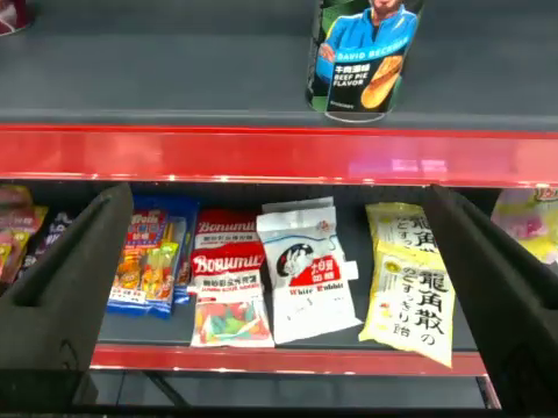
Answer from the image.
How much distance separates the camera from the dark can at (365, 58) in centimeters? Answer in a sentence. The estimated depth of the dark can at (365, 58) from the camera is 24.0 centimetres.
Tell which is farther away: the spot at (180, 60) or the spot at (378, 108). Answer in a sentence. Depth comparison of the spot at (180, 60) and the spot at (378, 108): the farther is the spot at (180, 60).
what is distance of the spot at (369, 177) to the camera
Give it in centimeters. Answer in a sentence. The range from the camera to the spot at (369, 177) is 28.4 centimetres.
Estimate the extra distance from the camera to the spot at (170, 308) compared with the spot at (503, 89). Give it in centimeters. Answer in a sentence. Along the optical axis, the spot at (170, 308) is offset behind the spot at (503, 89) by 27.6 centimetres.
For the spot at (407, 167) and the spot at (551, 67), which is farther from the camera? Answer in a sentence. Comparing the spot at (551, 67) and the spot at (407, 167), the more distant object is the spot at (551, 67).
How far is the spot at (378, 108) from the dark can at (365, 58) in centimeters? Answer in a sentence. The spot at (378, 108) and the dark can at (365, 58) are 3.9 centimetres apart.
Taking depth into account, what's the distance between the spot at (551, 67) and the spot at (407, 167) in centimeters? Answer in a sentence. The spot at (551, 67) and the spot at (407, 167) sit about 17.5 centimetres from each other.
